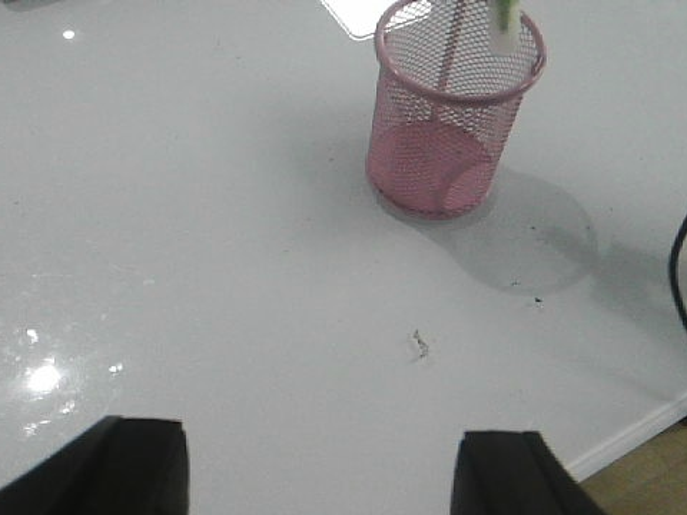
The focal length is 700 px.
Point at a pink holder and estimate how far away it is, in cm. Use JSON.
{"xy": [435, 103], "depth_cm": 35.4}
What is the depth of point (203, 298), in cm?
40.2
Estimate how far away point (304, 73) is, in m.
0.500
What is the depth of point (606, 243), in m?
0.430
